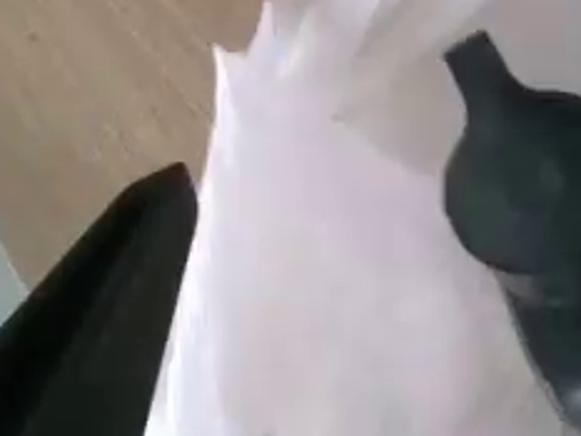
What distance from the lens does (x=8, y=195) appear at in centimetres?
38.5

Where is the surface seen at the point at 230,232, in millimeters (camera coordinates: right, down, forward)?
(-14, 4, 207)

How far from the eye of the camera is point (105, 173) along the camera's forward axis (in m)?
0.359

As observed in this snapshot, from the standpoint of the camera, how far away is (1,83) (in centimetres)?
41.9

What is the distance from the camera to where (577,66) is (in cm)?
26.3

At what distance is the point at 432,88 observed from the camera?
0.261m

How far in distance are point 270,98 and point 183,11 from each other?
161 mm

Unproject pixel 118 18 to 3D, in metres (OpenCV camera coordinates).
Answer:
(-0.076, -0.091, 0.396)

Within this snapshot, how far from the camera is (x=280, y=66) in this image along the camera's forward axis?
0.241 metres

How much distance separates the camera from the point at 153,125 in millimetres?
357

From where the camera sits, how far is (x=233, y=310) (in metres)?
0.199

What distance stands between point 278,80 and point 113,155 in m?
0.143

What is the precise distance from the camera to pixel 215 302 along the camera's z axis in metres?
0.199

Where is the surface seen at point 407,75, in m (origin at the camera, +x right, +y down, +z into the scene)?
(0.038, -0.045, 0.258)
